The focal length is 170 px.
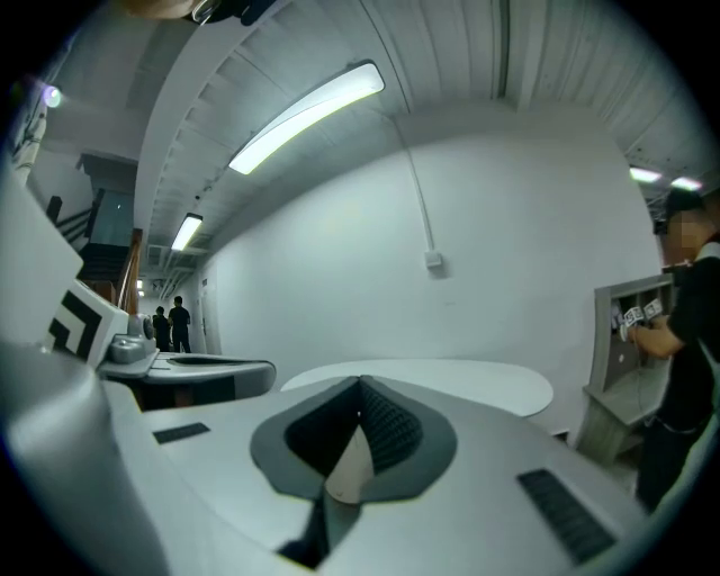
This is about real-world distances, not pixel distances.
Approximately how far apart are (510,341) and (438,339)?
41.2 centimetres

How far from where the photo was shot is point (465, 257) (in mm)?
846

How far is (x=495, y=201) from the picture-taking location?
0.756 meters

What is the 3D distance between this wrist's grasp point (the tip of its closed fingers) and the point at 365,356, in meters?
1.063

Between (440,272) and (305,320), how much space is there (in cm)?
104.4

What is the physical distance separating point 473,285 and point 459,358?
0.419 metres

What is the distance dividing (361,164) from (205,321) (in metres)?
3.503

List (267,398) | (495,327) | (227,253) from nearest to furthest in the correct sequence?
(267,398)
(495,327)
(227,253)

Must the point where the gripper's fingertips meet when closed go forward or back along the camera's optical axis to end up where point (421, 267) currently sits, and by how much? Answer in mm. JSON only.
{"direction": "forward", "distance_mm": 846}

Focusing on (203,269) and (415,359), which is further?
(203,269)

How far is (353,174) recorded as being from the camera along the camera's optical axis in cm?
114.6

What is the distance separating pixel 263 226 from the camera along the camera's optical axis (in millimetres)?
1602

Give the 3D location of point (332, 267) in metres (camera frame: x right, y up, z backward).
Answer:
(-0.204, 0.167, -1.211)

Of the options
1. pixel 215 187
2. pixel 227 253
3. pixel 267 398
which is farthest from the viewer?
pixel 227 253

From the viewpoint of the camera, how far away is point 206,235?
2.286 m

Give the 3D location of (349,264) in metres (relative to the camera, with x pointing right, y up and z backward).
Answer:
(-0.077, 0.174, -1.152)

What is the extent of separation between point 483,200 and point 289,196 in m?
1.585

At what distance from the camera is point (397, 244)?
3.319 ft

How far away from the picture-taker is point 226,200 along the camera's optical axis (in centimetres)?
165.8

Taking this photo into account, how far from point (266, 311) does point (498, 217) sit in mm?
1987

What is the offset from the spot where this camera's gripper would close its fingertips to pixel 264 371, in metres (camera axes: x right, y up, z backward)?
(-0.082, -0.023, -0.031)

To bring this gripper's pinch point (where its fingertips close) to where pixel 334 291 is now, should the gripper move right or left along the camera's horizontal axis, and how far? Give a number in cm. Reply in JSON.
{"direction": "left", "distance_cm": 17.8}

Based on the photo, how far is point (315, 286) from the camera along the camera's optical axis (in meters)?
1.275

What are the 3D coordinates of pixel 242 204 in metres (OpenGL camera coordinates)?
(-1.548, 1.130, -1.821)

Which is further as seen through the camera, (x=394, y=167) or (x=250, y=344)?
(x=250, y=344)

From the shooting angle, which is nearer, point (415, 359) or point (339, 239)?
point (415, 359)

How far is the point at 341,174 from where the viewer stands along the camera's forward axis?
1192 millimetres
